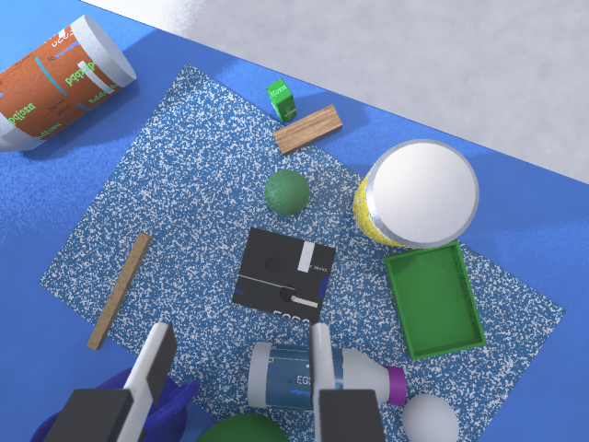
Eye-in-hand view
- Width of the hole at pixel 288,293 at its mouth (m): 0.016
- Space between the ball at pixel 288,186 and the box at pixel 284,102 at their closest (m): 0.052
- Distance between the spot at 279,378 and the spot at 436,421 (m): 0.134
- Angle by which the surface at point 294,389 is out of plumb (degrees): 89
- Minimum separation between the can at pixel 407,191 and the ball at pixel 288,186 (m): 0.042
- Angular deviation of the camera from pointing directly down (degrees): 5
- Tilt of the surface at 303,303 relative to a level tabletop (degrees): 0
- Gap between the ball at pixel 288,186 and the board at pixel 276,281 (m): 0.020
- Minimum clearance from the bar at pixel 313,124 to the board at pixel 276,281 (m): 0.076
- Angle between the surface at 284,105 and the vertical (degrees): 1
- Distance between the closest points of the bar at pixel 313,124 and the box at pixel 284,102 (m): 0.008
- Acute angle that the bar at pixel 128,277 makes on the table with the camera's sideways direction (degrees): 65
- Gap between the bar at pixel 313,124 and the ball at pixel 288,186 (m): 0.020
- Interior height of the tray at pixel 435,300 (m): 0.013
